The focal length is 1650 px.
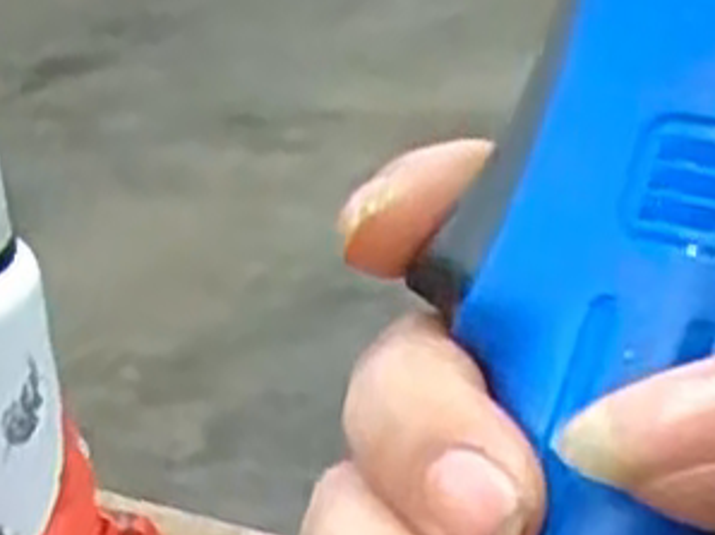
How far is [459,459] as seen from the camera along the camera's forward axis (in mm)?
176

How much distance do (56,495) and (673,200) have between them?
1.080 ft

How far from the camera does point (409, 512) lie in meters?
0.18

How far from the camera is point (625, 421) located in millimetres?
164

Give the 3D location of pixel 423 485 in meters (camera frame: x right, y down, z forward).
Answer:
(0.007, 0.024, 0.178)

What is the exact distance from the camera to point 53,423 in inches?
18.60

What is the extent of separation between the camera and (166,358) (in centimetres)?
242.8

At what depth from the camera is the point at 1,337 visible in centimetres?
45.1

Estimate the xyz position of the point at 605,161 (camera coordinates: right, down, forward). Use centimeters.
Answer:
(2.9, -1.2, 19.1)

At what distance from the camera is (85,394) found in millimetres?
2364

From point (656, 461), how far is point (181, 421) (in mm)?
2323

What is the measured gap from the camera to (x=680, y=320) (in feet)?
0.58

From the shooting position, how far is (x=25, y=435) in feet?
1.52

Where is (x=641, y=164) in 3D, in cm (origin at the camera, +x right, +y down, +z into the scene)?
(3.2, -1.2, 18.6)
